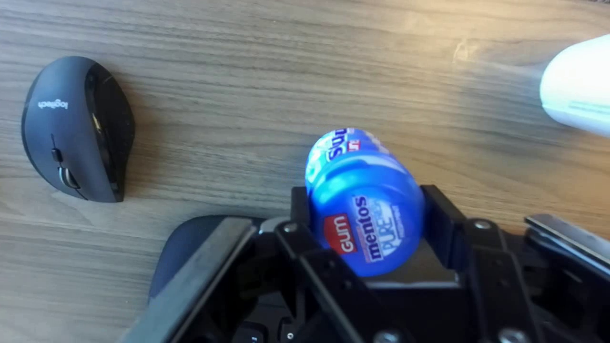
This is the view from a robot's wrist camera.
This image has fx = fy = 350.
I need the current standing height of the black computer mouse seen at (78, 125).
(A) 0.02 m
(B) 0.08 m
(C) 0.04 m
C
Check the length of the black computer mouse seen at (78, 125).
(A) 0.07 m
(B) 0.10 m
B
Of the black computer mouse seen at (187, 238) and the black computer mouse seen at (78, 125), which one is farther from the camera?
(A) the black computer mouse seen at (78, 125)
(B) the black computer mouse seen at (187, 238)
B
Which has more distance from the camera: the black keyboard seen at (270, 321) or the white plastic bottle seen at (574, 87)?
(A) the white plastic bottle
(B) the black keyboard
B
